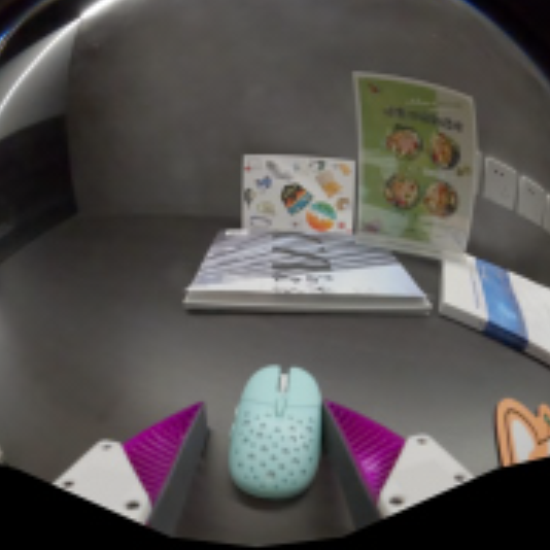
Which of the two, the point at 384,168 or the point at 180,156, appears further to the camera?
the point at 180,156

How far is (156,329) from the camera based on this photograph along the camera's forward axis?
27.7 cm

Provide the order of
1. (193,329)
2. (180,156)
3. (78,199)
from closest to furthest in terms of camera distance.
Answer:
(193,329) < (180,156) < (78,199)

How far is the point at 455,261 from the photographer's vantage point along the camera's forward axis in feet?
1.320

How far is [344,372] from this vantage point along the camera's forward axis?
0.758 feet

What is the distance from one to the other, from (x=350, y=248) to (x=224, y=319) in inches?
9.91

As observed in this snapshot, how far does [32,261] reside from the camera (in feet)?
1.519

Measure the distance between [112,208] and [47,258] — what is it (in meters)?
0.290

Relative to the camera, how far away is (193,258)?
43.2cm

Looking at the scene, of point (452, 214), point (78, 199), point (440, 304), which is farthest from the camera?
point (78, 199)

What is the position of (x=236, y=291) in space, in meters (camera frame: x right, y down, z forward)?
(-0.045, 0.019, 0.312)

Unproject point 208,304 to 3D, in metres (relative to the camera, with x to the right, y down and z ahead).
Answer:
(-0.076, 0.033, 0.302)

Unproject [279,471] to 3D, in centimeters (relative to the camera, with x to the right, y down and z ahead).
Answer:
(0.4, 10.3, 11.6)

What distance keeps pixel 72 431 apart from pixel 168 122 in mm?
640

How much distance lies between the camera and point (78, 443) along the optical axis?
0.142m

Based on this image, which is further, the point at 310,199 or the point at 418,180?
the point at 310,199

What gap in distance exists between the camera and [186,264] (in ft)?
1.350

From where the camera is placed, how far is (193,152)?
561 mm

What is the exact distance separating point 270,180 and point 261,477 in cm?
47.6

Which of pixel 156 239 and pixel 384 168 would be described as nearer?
pixel 384 168

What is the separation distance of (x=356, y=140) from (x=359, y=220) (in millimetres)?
163

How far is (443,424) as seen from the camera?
17.1 centimetres

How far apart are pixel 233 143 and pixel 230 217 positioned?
0.173 m
